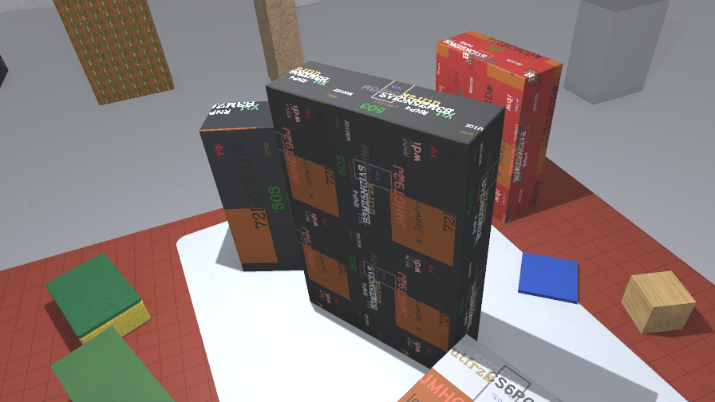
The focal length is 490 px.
### Looking at this photo, what's the depth of the box at pixel <524, 102>? No need to be exact. Answer in a sentence.
It's about 560 mm away.

### The tile at pixel <549, 277> is it farther from camera than the block at pixel <657, 301>?
Yes

### From where this photo was taken, how far away is the surface at <634, 318>? No need to be exact. Tell me briefly.
Roughly 532 mm from the viewpoint.

